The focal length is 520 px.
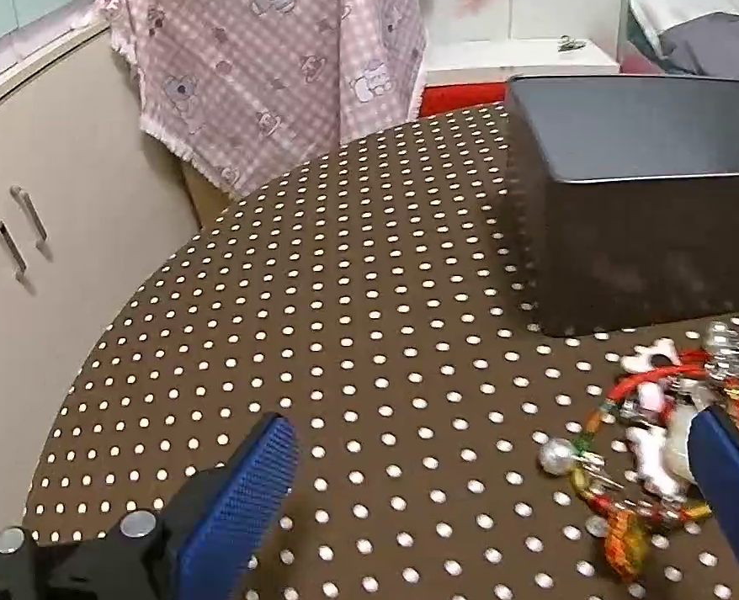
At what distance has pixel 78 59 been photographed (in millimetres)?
720

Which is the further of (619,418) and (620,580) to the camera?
(619,418)

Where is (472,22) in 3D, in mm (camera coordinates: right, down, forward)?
(290, -879, 1459)

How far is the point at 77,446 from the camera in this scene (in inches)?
7.11

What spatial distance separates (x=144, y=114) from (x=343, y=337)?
3.022ft

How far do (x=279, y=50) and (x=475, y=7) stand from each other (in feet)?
2.851

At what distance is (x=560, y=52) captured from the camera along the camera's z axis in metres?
1.331

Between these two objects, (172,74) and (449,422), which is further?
(172,74)

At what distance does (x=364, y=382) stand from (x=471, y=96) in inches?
50.49

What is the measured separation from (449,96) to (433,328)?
4.100 feet

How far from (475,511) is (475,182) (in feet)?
0.600

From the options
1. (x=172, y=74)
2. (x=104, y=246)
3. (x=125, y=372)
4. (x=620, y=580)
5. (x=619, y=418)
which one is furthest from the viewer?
(x=172, y=74)

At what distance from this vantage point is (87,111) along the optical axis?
30.20 inches

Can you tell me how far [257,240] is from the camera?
26.0 centimetres

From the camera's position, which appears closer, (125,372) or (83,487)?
(83,487)

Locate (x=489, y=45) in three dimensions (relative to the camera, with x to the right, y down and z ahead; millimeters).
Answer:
(340, -784, 1438)

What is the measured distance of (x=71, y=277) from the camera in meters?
0.747

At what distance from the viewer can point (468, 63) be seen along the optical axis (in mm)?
1333

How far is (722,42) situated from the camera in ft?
3.301

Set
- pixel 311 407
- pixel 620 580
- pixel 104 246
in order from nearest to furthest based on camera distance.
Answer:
pixel 620 580, pixel 311 407, pixel 104 246

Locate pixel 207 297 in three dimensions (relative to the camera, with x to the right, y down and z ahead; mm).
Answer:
(-76, -1, 234)

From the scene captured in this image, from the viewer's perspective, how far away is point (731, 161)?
220mm

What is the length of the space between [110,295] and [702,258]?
0.914 metres
